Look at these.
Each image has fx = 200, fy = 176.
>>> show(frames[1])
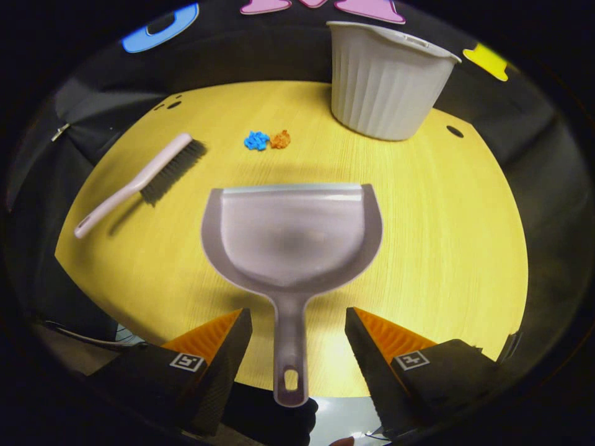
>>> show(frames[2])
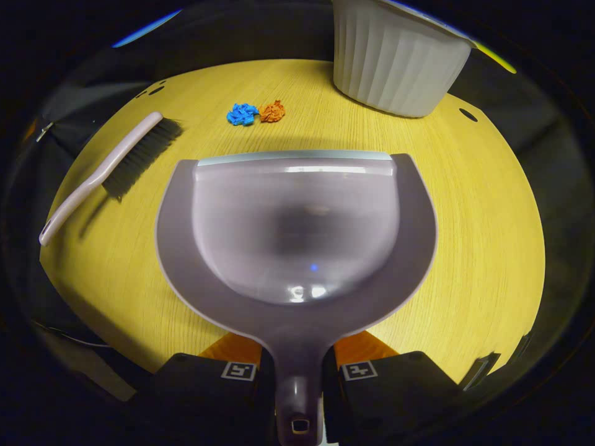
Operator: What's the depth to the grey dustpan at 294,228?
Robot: The scene depth at the grey dustpan at 294,228 is 6.0in.
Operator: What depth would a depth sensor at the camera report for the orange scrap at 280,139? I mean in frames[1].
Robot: In camera coordinates, the orange scrap at 280,139 has a depth of 11.6in.
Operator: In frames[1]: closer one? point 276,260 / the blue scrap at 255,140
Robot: When point 276,260 and the blue scrap at 255,140 are compared by distance to the camera, the closer is point 276,260.
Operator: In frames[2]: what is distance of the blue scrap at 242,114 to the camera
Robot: The camera is separated from the blue scrap at 242,114 by 8.5in.
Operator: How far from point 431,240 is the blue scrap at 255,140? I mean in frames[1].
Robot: The blue scrap at 255,140 and point 431,240 sit about 12.5in from each other.
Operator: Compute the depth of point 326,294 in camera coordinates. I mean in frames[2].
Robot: Looking through the camera, point 326,294 is about 5.4in away.
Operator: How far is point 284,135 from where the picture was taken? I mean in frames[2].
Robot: Point 284,135 sits 8.4in from the camera.
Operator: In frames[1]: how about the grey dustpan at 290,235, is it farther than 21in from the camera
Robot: nope
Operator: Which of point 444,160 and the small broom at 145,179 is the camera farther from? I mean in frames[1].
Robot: Comparing point 444,160 with the small broom at 145,179, the object at greater depth is point 444,160.
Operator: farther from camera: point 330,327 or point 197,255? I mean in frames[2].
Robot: Comparing point 197,255 and point 330,327, the more distant object is point 197,255.
